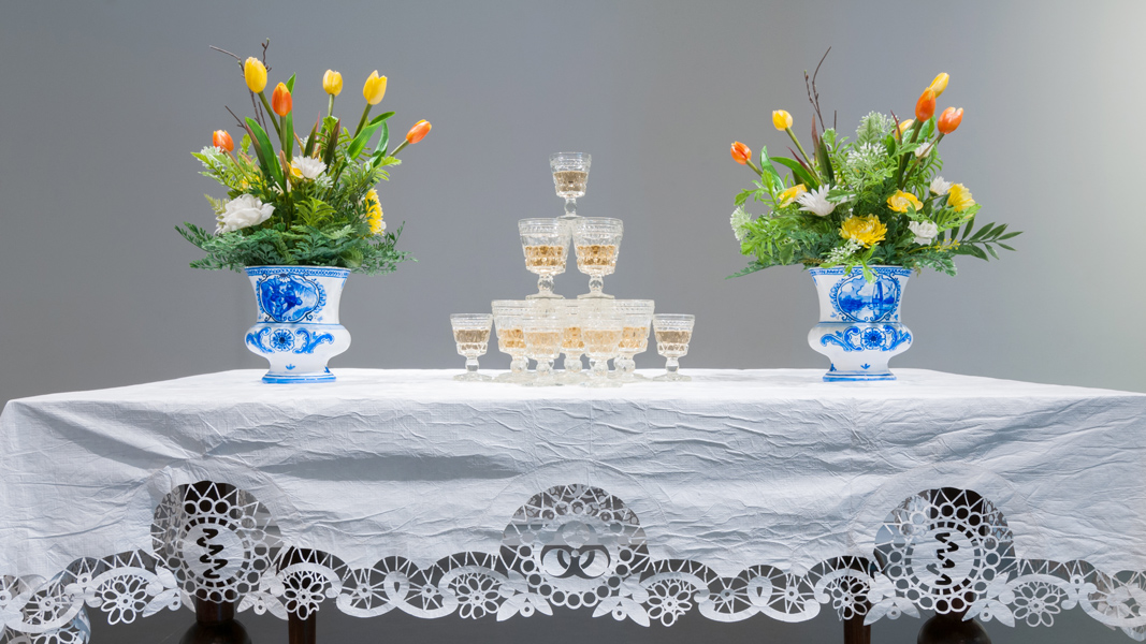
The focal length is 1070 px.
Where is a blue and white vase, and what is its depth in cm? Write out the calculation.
Pixel: (296, 321)
Opposite edges: (295, 266), (300, 382)
Apparent size = √((300 − 295)² + (382 − 266)²) = 116 px
Physical size ≈ 18.9 cm
Distance = focal length × physical size ÷ apparent size = 1070 × 18.9 ÷ 116 = 174.3 cm
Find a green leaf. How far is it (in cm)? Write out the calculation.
Pixel: (265, 152)
Opposite edges: (249, 117), (284, 187)
Apparent size = √((284 − 249)² + (187 − 117)²) = 78 px
Physical size ≈ 12.4 cm
Distance = focal length × physical size ÷ apparent size = 1070 × 12.4 ÷ 78 = 170.1 cm
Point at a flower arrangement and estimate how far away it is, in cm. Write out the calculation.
Pixel: (865, 196)
Opposite edges: (736, 201), (1018, 233)
Apparent size = √((1018 − 736)² + (233 − 201)²) = 284 px
Physical size ≈ 46.0 cm
Distance = focal length × physical size ÷ apparent size = 1070 × 46.0 ÷ 284 = 173.3 cm
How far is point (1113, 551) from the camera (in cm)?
149.8
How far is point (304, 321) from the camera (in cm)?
175.8
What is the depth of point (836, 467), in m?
1.504
